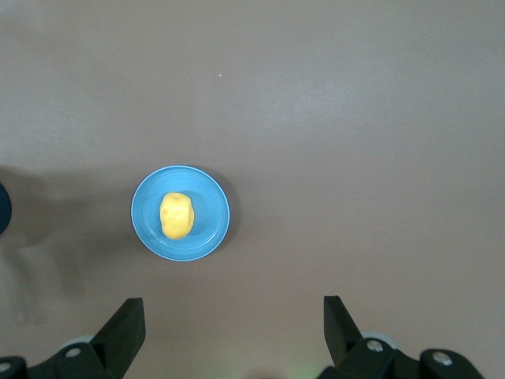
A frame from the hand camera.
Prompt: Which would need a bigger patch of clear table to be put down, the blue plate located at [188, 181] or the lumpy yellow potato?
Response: The blue plate.

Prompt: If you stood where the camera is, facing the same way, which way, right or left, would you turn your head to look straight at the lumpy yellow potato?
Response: Left.

